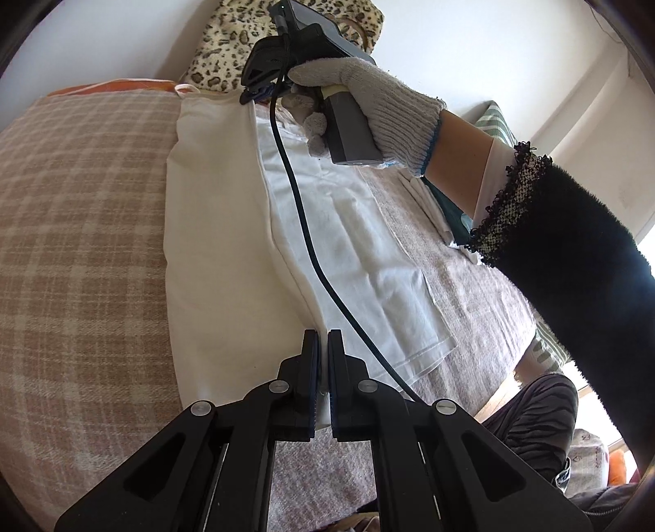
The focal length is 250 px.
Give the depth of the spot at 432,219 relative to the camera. 43.2 centimetres.
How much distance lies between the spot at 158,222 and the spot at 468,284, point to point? 42.1 centimetres.
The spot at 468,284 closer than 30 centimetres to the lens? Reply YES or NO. NO.
